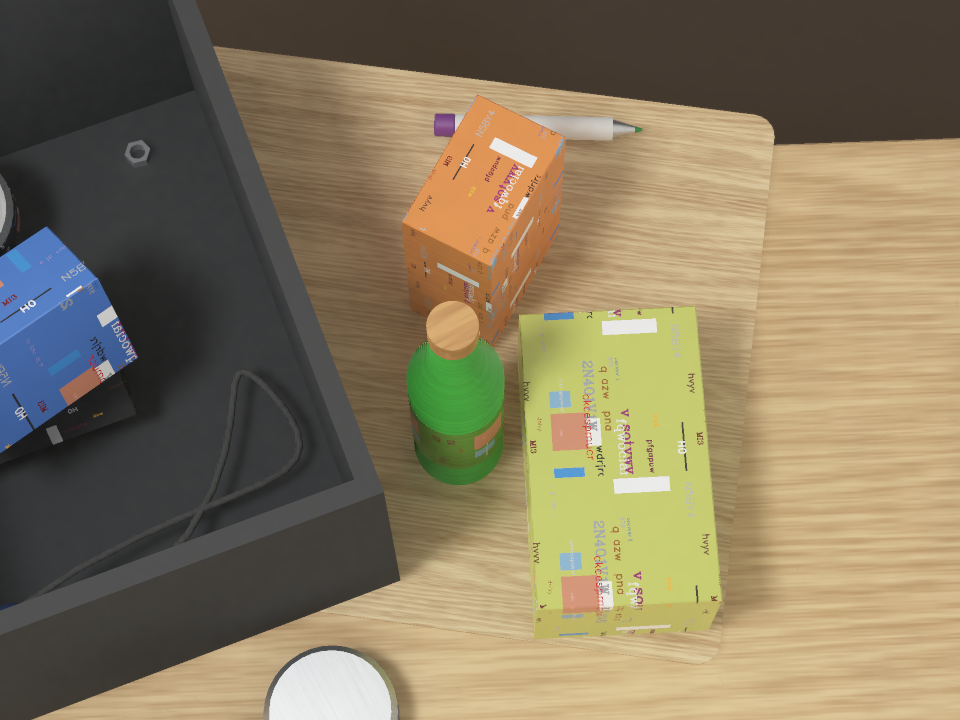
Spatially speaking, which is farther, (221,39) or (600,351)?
(221,39)

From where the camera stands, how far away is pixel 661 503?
4.235 feet

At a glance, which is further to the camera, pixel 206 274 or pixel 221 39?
pixel 221 39

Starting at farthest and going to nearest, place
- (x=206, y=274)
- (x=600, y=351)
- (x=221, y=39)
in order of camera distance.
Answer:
(x=221, y=39), (x=206, y=274), (x=600, y=351)

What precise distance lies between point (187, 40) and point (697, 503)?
42.2 centimetres

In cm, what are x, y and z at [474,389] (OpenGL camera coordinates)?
(-0.3, -1.8, -123.9)

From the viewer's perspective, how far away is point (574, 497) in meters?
1.29

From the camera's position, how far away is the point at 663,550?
1.28 metres

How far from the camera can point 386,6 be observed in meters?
1.96

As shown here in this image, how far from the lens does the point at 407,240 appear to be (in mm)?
1307

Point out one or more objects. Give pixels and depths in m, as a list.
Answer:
- bottle [456, 398]: 1.240 m
- box [485, 216]: 1.283 m

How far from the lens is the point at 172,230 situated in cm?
144.8

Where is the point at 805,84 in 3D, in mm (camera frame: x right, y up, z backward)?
(337, 285, -2151)

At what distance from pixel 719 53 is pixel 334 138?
71.1 cm

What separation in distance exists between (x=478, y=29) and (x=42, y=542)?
82.5 centimetres

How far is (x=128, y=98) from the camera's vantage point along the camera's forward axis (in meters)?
1.46

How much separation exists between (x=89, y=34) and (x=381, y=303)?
266mm

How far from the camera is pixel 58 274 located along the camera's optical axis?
1250mm
